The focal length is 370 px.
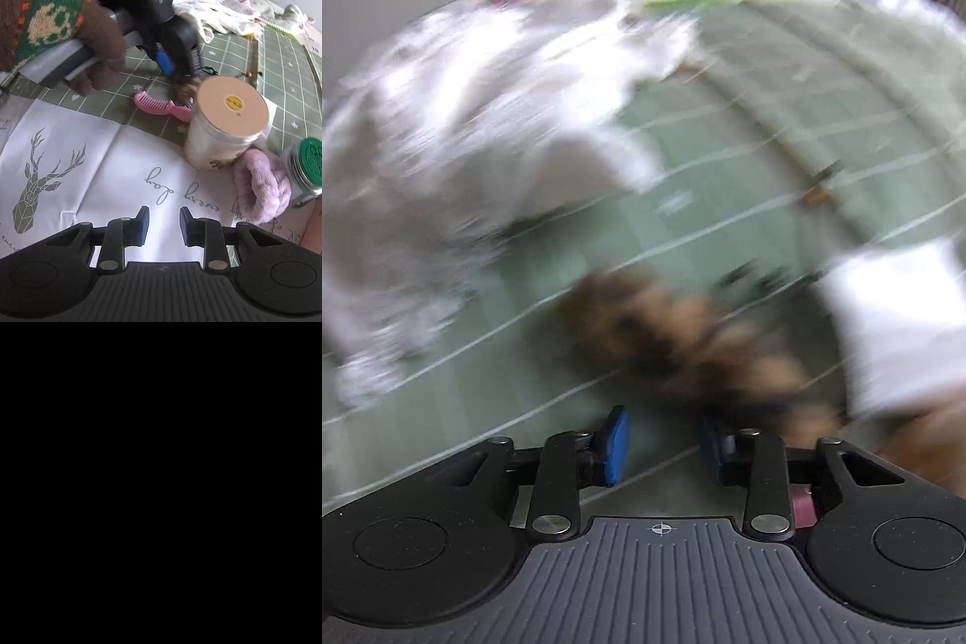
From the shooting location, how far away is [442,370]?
0.643ft

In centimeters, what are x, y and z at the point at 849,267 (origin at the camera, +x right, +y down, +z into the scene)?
(10.6, -2.8, 16.8)

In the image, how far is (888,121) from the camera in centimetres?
24.3

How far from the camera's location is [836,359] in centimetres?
17.5

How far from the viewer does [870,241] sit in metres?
0.199

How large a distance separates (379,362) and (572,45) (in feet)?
0.812

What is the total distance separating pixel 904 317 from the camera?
158 mm

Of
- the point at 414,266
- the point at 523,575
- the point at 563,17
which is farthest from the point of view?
the point at 563,17

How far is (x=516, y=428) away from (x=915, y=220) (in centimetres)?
29.4

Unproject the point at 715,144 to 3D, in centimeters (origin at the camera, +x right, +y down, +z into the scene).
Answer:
(4.9, -12.5, 23.6)

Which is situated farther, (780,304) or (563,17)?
(563,17)

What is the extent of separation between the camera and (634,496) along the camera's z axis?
163mm

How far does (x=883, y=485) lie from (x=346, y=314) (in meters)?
0.287

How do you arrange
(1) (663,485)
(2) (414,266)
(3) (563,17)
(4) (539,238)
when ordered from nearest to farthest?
(1) (663,485) < (2) (414,266) < (4) (539,238) < (3) (563,17)

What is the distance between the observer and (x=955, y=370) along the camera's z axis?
14.5 centimetres

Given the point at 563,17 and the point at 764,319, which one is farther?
the point at 563,17

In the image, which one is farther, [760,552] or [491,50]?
[491,50]

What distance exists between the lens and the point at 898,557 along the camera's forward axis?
0.041 m

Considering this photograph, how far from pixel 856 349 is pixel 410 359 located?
10.08 inches

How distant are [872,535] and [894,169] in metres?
0.284

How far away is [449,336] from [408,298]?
0.119 feet

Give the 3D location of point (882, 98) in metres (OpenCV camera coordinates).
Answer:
(0.229, -0.220, 0.255)

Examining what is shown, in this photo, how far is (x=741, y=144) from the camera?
9.24 inches
